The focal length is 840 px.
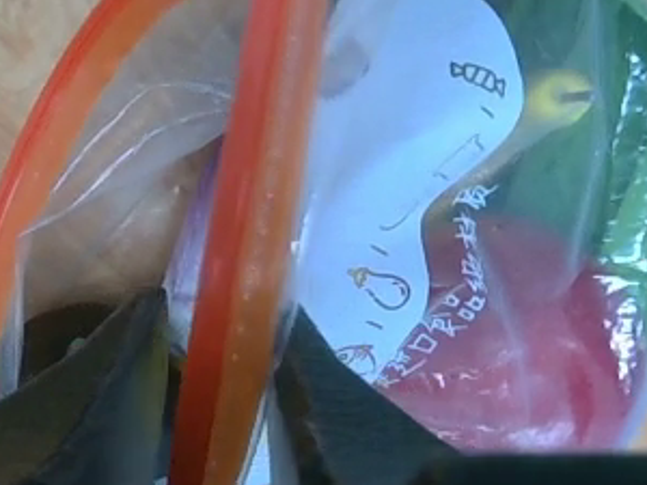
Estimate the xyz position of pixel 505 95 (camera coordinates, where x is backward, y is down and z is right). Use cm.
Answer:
(-14.7, -2.5, 3.1)

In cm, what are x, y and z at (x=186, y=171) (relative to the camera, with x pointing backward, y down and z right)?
(-24.1, -2.1, -4.0)

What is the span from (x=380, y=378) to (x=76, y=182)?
88 mm

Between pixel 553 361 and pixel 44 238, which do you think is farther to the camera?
pixel 44 238

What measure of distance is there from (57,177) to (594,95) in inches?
4.90

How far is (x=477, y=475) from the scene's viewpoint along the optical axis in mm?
35

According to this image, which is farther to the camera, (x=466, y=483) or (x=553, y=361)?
(x=553, y=361)

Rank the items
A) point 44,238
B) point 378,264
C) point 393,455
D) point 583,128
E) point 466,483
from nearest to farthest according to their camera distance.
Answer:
point 466,483
point 393,455
point 378,264
point 583,128
point 44,238

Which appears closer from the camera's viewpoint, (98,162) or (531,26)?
(531,26)

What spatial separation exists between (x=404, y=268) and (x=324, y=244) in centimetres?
2.2

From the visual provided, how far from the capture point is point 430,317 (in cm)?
17.1

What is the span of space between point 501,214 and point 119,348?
9.4 cm

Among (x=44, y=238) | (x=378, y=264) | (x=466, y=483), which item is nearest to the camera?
(x=466, y=483)

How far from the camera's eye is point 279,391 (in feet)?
0.360

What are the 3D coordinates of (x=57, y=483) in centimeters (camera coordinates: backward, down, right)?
(-7.0, 2.0, -2.3)

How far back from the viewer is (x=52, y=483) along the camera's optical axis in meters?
0.069

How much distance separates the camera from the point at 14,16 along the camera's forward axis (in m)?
0.204

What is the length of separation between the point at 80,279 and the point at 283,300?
0.148 m

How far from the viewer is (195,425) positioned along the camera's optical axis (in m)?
0.111

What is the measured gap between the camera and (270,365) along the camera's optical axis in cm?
11.4

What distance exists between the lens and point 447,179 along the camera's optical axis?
153 millimetres

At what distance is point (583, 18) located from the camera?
181 mm

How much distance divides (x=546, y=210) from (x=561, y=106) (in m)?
0.023
